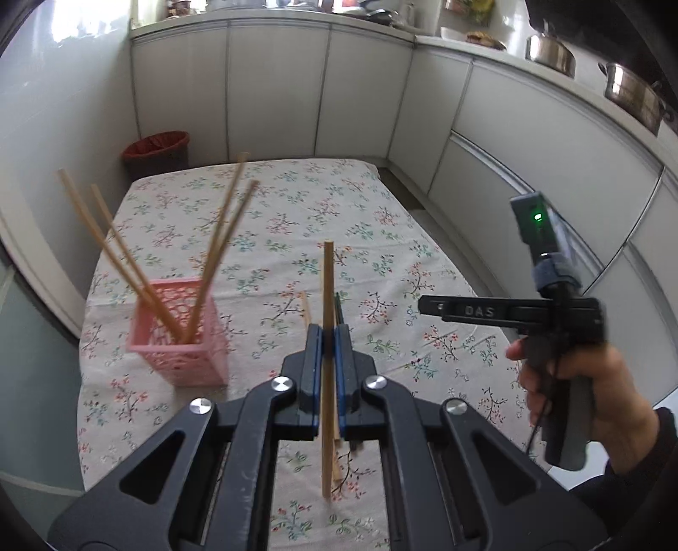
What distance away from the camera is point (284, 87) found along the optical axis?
0.809m

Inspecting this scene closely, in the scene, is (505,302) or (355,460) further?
(355,460)

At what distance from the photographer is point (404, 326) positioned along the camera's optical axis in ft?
1.071

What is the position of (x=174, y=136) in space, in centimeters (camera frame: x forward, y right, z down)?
(77.1, -57.7, -50.0)

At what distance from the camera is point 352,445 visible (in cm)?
21.9

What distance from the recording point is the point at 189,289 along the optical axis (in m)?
0.222

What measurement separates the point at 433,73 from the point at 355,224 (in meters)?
0.865

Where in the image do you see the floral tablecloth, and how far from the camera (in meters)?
(297, 203), 0.476 meters

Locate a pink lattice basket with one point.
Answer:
[182, 343]

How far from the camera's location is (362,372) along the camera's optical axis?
0.090m

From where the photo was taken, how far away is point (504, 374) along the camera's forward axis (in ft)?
0.917

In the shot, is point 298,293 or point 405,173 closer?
point 298,293

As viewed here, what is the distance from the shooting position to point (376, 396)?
0.075 meters

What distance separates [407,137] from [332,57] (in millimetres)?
490

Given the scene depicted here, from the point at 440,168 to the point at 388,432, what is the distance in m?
1.033

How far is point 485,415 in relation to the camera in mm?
242

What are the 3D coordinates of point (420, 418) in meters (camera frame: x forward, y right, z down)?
(0.064, 0.027, 0.044)

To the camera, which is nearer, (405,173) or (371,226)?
(371,226)

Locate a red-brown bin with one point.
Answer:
[157, 148]

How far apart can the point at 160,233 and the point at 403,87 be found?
1144 mm
